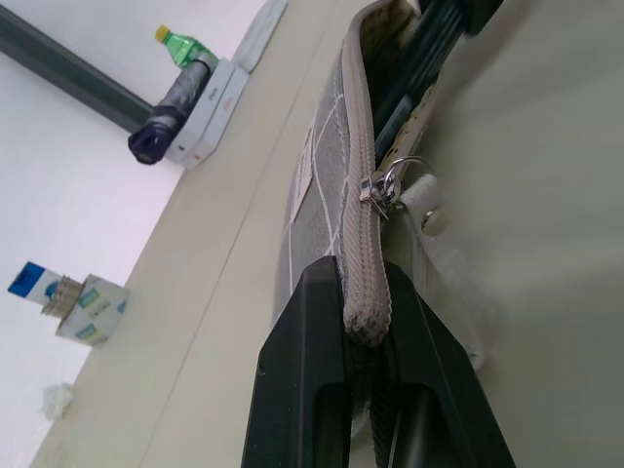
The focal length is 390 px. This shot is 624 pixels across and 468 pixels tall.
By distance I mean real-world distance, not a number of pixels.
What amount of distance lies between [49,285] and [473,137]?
1.679 feet

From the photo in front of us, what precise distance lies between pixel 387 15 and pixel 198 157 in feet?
1.566

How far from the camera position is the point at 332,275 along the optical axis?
7.6 centimetres

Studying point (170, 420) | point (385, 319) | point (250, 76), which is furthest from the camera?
point (250, 76)

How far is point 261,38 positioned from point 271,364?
717 mm

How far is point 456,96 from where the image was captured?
0.201 m

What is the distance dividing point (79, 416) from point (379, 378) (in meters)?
0.521

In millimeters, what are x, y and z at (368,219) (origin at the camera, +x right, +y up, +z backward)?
(11, 3, -78)

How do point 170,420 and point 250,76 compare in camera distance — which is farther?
point 250,76

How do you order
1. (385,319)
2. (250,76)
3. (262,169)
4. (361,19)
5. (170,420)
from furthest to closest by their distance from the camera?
(250,76)
(262,169)
(170,420)
(361,19)
(385,319)

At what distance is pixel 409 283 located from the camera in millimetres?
75

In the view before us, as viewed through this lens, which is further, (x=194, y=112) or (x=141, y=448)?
(x=194, y=112)

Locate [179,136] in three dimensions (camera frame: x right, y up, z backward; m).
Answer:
(-0.188, 0.140, -0.551)

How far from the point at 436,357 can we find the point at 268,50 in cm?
69.7

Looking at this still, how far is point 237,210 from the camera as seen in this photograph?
0.377 metres

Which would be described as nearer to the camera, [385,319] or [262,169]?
[385,319]

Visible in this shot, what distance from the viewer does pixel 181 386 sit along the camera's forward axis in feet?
0.941

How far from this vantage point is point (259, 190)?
0.360m

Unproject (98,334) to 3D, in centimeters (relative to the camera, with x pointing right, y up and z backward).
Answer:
(-27.8, -13.2, -50.2)

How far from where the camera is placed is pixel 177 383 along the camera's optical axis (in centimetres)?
29.5

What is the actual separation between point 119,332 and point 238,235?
0.271m

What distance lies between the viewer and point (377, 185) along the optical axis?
81mm

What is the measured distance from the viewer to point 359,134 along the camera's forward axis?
3.77 inches
